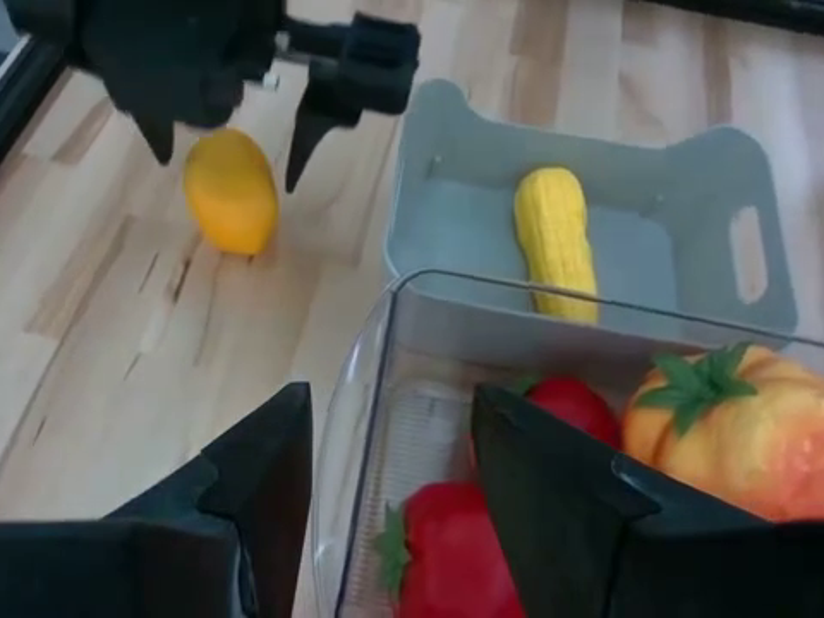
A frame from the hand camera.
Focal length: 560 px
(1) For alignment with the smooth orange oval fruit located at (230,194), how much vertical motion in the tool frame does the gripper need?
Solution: Go 1.3 cm up.
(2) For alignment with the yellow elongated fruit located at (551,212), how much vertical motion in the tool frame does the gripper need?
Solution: Go 0.1 cm up.
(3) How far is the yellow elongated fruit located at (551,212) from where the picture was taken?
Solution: Close to 32.5 cm.
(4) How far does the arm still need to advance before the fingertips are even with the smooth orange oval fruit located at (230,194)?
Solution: Still 21.5 cm.
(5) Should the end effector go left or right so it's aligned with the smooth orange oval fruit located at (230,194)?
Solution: Left for the smooth orange oval fruit located at (230,194).
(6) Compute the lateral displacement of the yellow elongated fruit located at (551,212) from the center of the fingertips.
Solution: Estimate: 11.2 cm to the right.
